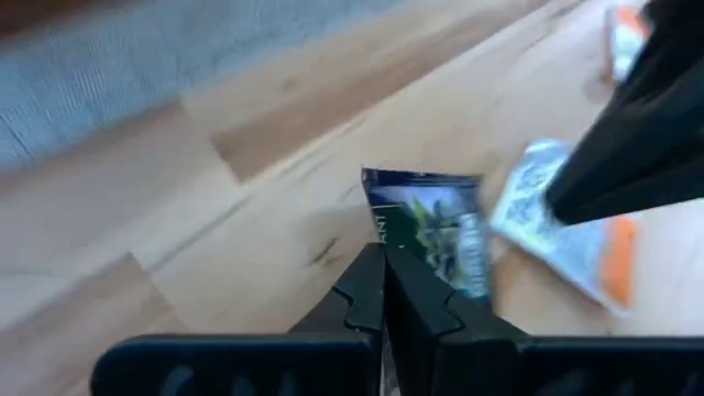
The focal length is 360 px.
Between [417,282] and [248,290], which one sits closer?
[417,282]

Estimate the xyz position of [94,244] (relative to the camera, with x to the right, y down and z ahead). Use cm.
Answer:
(-7.9, 1.3, 10.7)

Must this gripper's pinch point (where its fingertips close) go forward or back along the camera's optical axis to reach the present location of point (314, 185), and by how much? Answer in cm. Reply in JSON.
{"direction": "forward", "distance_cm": 3.0}

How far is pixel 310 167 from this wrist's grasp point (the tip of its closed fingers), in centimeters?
5.2

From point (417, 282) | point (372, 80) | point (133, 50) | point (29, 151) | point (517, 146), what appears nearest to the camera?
point (417, 282)

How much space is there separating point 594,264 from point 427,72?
0.421 feet

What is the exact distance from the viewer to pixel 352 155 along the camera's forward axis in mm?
149

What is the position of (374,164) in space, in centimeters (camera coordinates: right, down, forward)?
(0.8, -1.6, 15.2)

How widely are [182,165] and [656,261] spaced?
0.251 meters

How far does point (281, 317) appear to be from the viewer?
121mm

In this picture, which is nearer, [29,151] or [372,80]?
[29,151]

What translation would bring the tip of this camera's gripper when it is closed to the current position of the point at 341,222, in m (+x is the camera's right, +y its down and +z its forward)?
(-0.015, -0.011, 0.029)

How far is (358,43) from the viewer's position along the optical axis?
0.168 metres

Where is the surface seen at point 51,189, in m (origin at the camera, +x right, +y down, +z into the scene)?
(-0.092, -0.003, 0.107)

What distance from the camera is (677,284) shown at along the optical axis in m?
0.204

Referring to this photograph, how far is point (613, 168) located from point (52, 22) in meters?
0.185

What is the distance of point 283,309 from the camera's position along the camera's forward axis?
0.122 meters

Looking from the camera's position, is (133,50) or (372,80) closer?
(133,50)

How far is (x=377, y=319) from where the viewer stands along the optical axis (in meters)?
0.063

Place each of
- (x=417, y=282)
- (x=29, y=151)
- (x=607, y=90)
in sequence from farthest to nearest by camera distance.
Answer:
(x=607, y=90) → (x=29, y=151) → (x=417, y=282)

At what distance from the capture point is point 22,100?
111 millimetres

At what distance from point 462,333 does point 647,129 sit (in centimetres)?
8.4

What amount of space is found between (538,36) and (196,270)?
23.6cm

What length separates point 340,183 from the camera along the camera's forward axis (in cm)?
14.3

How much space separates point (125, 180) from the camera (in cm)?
11.5

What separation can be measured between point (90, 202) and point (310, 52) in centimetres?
10.3

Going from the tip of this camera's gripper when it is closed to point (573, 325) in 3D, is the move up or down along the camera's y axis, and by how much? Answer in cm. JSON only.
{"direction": "down", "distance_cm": 3.9}
